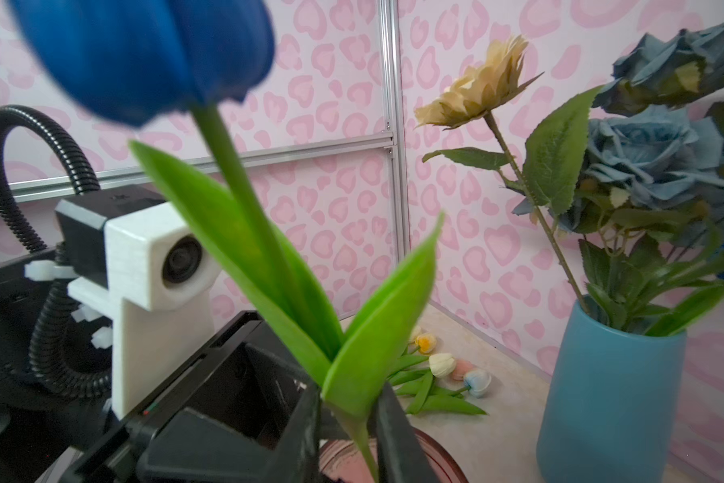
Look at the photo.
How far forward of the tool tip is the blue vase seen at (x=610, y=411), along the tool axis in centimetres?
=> 8.7
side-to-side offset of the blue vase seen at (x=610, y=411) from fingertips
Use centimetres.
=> right: 23.7
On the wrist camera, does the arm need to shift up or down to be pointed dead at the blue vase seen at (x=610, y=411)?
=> down
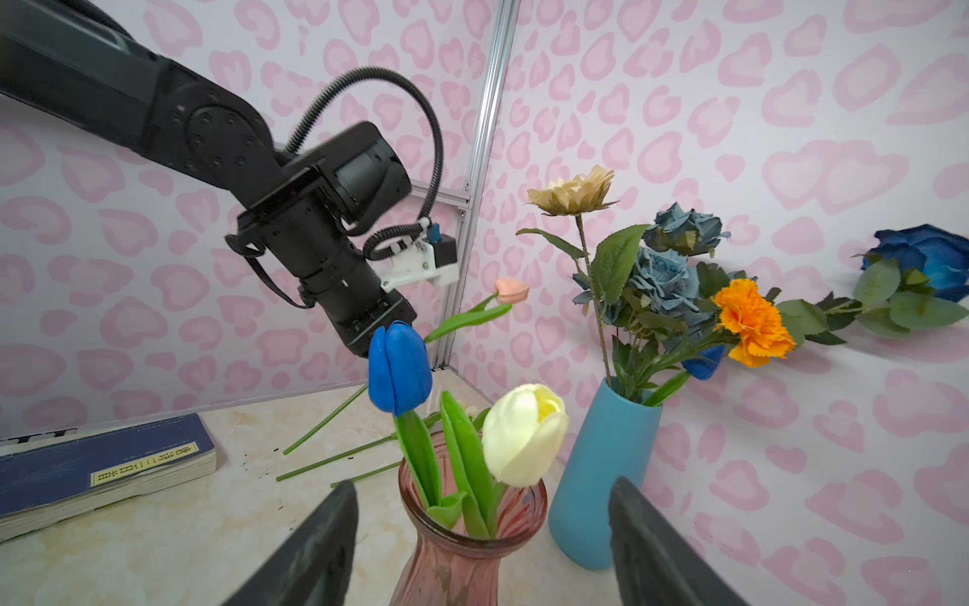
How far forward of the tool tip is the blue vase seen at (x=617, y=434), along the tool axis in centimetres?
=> 22.3
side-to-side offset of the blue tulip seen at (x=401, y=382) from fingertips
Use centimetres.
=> left: 3.6
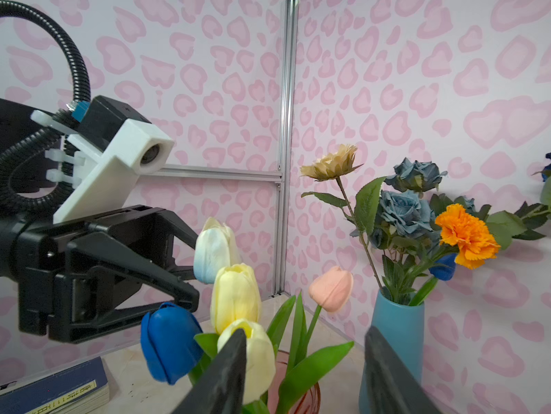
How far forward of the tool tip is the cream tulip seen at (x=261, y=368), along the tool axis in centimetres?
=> 1.0
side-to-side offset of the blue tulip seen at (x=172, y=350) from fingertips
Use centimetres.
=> left: 8.0
